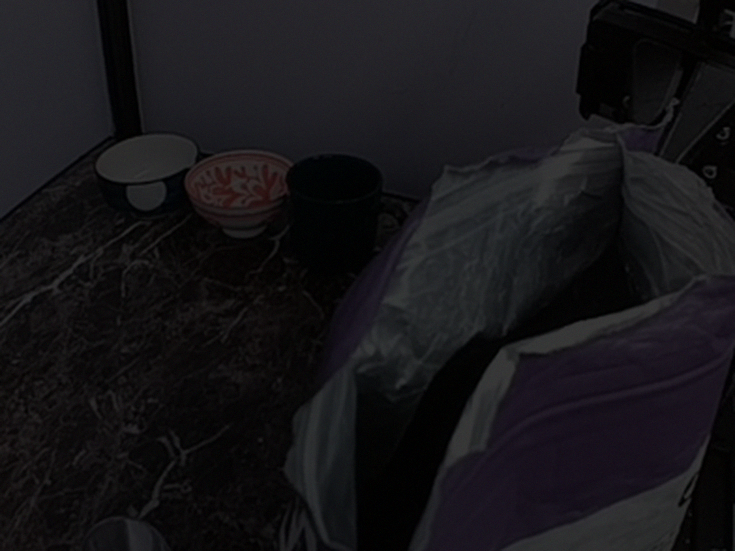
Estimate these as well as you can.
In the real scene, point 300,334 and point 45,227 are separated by 0.337 meters, point to point.
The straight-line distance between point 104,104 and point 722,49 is 0.813 meters.
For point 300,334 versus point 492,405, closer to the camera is point 492,405.
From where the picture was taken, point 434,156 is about 0.763 meters away.
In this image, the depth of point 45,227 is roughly 0.655 meters.
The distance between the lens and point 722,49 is 0.222 meters.
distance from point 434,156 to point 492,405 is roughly 0.695 meters
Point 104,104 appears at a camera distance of 0.837 meters.
